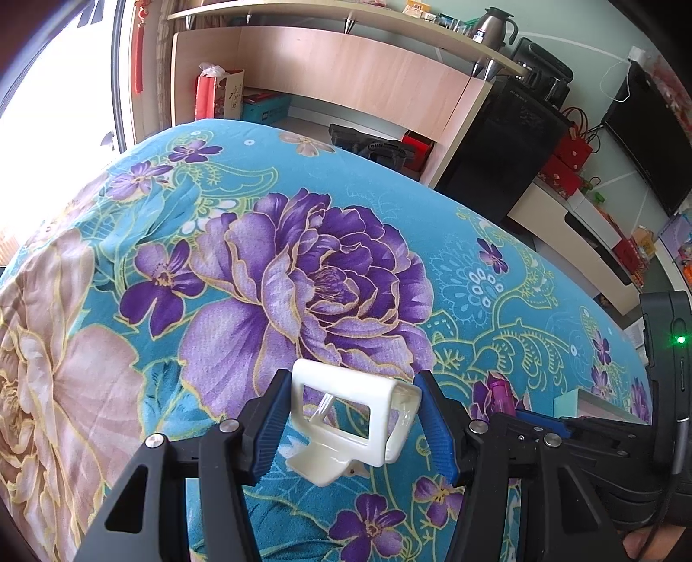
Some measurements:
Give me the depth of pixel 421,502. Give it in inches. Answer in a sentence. It's 5.0 inches away.
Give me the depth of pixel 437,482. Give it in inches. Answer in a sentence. It's 5.4 inches away.
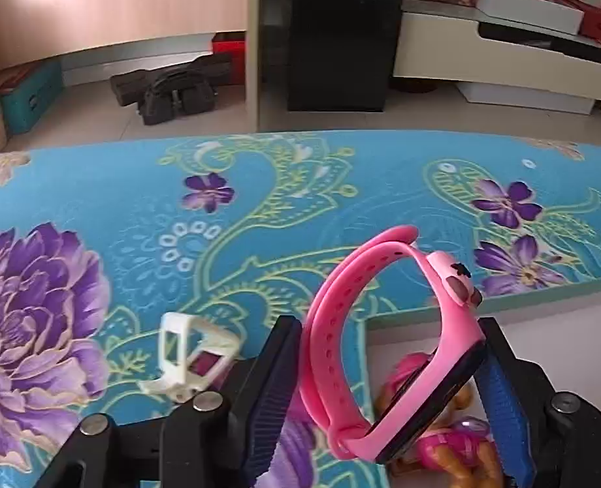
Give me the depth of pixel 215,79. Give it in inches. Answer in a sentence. It's 45.6 inches away.
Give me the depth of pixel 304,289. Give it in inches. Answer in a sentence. It's 10.2 inches away.
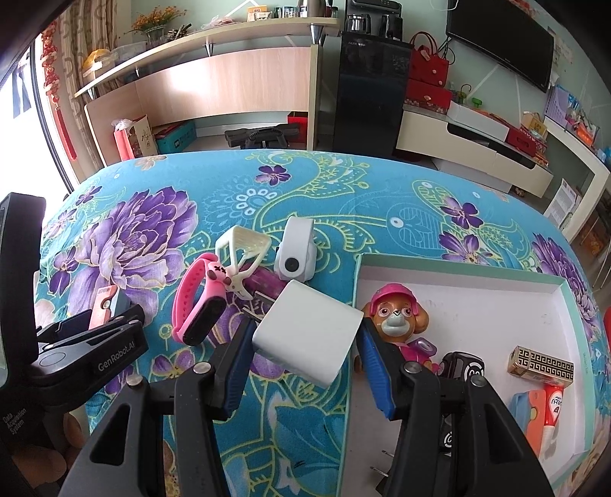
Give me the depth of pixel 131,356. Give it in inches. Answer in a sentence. It's 4.1 inches away.
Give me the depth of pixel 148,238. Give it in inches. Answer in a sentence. It's 8.7 inches away.
